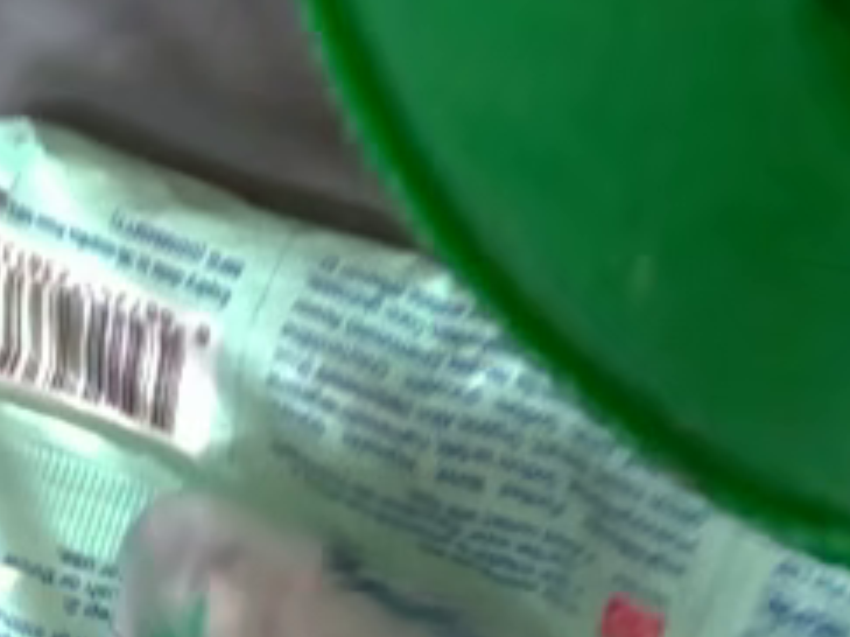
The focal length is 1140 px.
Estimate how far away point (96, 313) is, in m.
0.113
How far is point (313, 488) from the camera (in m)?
0.102
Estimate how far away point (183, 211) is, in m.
0.113
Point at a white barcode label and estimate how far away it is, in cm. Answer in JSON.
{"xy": [61, 334], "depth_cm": 11.2}
